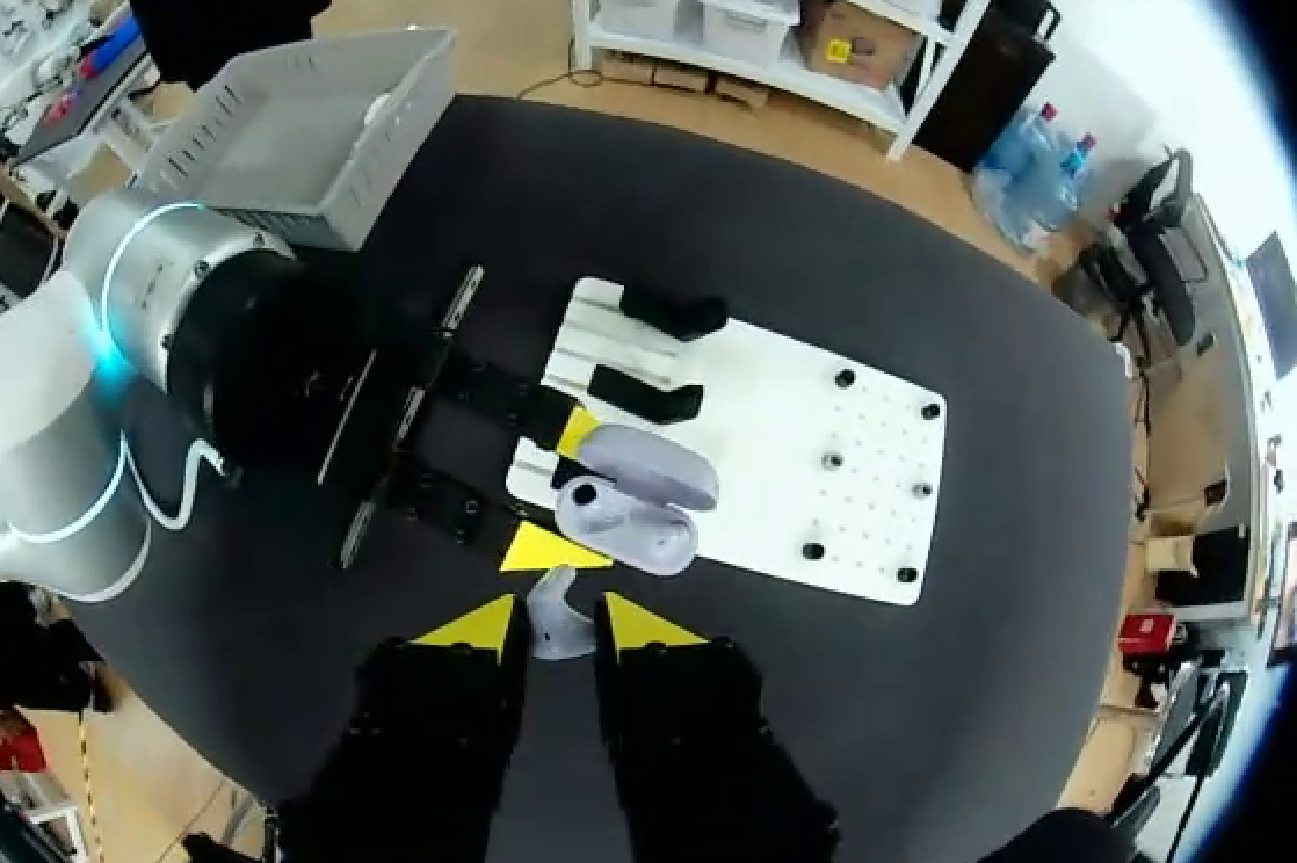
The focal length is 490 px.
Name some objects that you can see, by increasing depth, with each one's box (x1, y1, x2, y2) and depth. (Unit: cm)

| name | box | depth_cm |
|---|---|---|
| white perforated board | [508, 278, 947, 605] | 29.1 |
| gray plastic crate | [137, 28, 455, 251] | 40.7 |
| white metal shelf | [589, 9, 905, 132] | 114.8 |
| cardboard box | [715, 74, 770, 109] | 129.2 |
| cardboard box | [652, 63, 710, 93] | 131.8 |
| cardboard box | [596, 51, 657, 86] | 135.1 |

